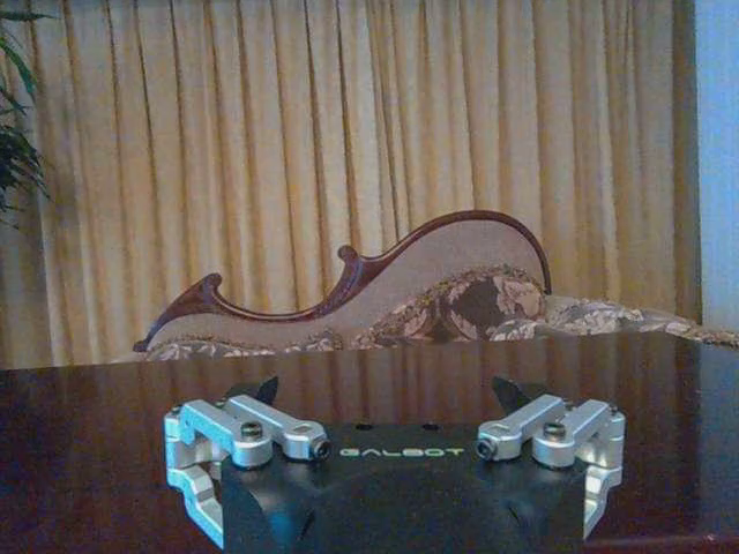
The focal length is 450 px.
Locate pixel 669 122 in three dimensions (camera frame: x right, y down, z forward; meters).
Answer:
(1.574, -0.817, 2.325)

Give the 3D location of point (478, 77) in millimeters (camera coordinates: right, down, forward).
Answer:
(589, -1054, 2342)

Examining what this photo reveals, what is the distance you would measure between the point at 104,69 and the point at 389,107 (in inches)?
59.28

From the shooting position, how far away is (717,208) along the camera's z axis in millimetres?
1856

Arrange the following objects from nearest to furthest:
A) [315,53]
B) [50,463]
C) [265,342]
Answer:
[50,463]
[265,342]
[315,53]

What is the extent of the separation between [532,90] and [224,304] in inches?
73.48

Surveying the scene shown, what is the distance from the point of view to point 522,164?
2358 mm

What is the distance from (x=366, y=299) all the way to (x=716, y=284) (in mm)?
1476

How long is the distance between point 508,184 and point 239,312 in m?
1.515

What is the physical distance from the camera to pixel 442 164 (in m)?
2.384

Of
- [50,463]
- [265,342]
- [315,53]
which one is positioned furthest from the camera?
[315,53]

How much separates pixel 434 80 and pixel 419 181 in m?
0.533

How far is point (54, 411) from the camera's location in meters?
0.473

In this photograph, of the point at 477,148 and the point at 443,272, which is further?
the point at 477,148

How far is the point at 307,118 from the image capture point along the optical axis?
2332 millimetres

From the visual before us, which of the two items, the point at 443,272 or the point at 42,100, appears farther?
the point at 42,100

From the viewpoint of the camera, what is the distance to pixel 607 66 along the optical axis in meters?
2.308

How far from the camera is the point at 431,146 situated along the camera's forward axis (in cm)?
238.3

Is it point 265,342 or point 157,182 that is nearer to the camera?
point 265,342

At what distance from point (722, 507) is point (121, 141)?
2.724m

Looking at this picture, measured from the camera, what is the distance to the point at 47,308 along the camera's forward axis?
2.398m

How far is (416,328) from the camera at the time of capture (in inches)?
62.17

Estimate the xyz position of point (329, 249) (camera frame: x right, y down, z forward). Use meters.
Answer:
(-0.186, -0.159, 2.365)
